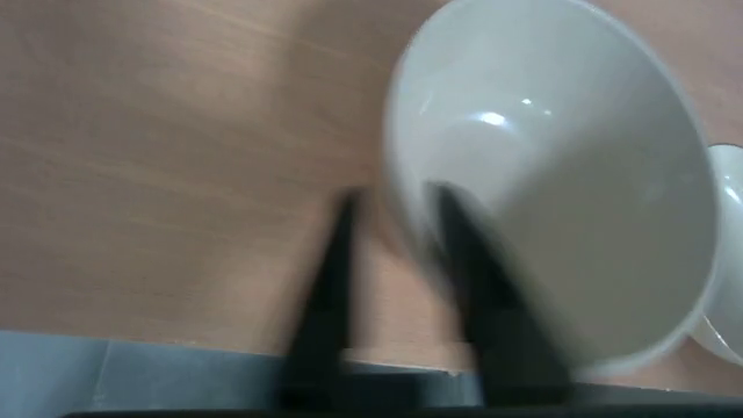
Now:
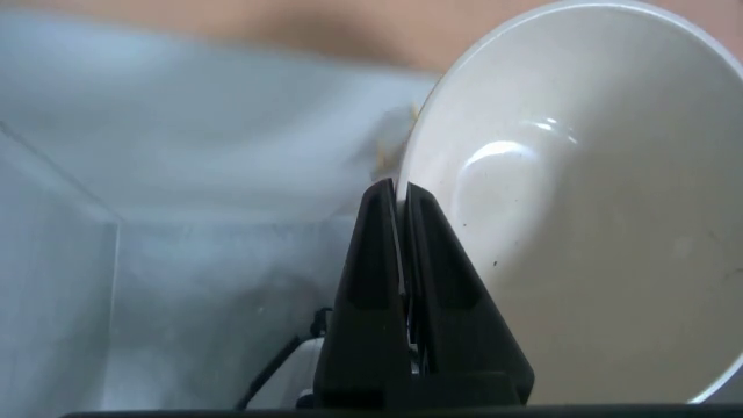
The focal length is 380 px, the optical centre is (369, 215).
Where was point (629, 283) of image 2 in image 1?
out of view
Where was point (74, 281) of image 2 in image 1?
[54, 364]
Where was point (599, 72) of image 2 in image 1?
out of view
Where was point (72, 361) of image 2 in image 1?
out of view
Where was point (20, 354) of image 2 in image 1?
out of view
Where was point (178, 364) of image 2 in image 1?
out of view
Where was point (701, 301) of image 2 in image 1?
out of view
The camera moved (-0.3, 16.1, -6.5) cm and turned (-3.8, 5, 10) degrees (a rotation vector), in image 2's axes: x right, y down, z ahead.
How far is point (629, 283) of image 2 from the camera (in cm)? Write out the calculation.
Same point in image 1: out of view, so can't triangulate
Estimated depth ~ 14.5 cm
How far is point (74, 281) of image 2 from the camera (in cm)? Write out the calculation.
Same point in image 1: (54, 364)
Lens distortion: small
With the camera's turn undone = (54, 364) rotated by (3.8, -5, -10) degrees = (35, 403)
Parallax in y = 403 - 281 = 122 px
Pixels from centre = 403 - 215 = 188 px
Depth = (focal length * move down - pixels from centre * move ahead) / parallax = (380 * 16.1 - 188 * (-6.5)) / 122 = (6118 - (-1222)) / 122 = 7340 / 122 = 60.2 cm
